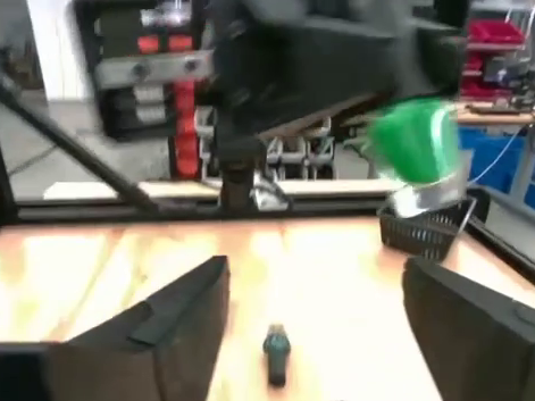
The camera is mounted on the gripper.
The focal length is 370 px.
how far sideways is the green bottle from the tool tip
2.9 centimeters right.
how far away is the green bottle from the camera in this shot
10.8 centimeters.
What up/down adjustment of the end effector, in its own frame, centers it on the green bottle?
3.8 centimeters up.
